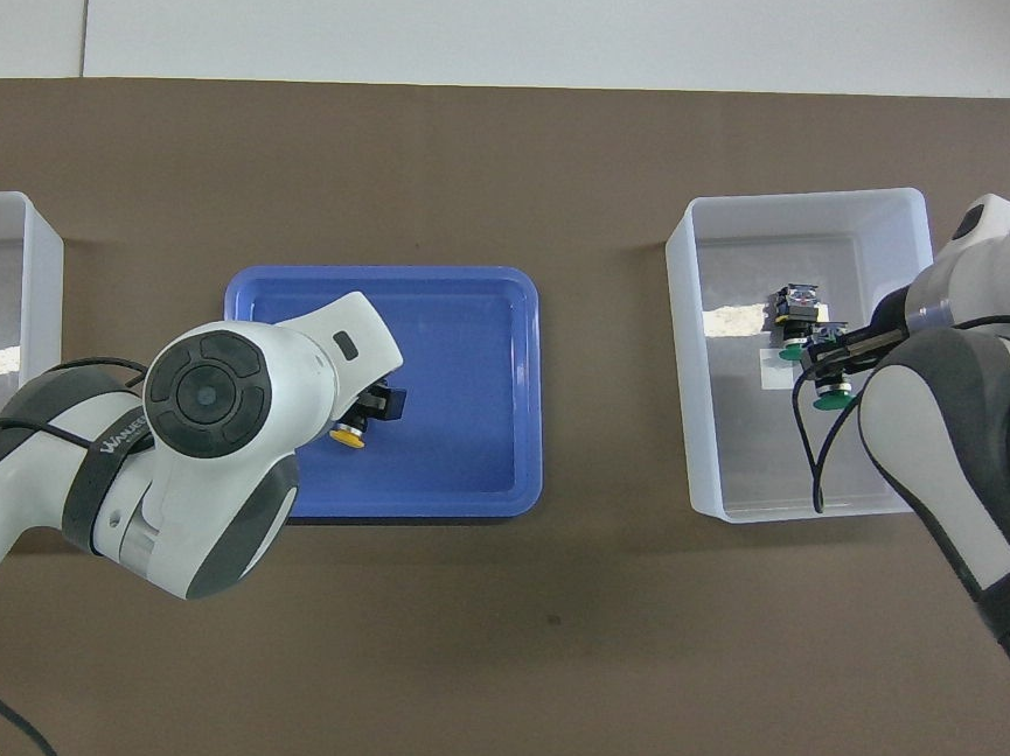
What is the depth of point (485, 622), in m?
0.851
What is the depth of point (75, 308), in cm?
88.6
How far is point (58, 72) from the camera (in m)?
0.930
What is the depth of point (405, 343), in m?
0.884
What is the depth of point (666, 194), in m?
0.920
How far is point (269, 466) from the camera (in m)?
0.484
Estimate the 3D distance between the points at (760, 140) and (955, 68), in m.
0.252
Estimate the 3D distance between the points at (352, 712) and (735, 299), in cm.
61.3
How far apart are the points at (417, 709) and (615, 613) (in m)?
0.233
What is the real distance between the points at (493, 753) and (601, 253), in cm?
55.1
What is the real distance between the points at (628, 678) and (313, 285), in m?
0.543
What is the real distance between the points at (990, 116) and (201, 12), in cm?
92.8
